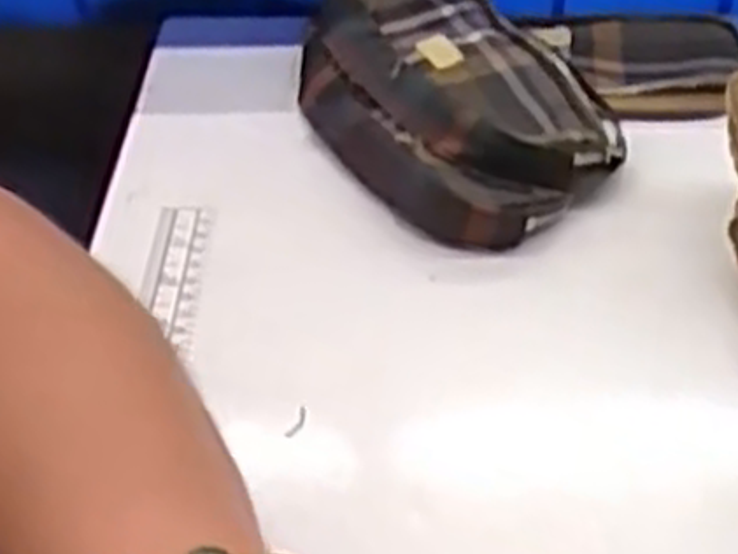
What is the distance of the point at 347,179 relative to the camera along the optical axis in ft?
1.804

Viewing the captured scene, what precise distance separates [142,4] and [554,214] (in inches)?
10.57

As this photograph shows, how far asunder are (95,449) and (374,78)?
284 millimetres

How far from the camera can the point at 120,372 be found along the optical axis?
0.350 metres

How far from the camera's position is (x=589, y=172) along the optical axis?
1.739ft

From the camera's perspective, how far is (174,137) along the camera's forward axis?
587mm

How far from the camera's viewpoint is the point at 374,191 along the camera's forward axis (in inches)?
21.25

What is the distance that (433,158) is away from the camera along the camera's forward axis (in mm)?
531

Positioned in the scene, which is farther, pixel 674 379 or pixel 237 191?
pixel 237 191

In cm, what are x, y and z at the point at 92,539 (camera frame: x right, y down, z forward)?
(-6.4, 6.1, 31.2)

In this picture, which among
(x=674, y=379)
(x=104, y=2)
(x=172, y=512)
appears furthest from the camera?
(x=104, y=2)

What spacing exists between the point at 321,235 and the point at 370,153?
0.041m

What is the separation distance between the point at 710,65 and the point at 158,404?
1.146ft

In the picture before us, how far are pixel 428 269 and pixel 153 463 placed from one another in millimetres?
203

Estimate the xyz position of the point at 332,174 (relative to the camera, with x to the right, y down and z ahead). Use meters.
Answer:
(-0.015, -0.043, 0.556)

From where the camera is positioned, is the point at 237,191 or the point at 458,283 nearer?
the point at 458,283

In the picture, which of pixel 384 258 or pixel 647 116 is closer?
pixel 384 258

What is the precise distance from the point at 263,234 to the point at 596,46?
0.610ft

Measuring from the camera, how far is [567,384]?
0.460 m

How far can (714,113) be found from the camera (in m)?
0.580

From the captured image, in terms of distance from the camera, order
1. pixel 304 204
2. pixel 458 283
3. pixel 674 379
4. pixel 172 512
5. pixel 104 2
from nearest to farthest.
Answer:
1. pixel 172 512
2. pixel 674 379
3. pixel 458 283
4. pixel 304 204
5. pixel 104 2

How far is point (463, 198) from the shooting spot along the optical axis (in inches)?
19.69

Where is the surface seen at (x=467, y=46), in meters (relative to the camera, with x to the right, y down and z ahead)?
(0.043, -0.102, 0.582)
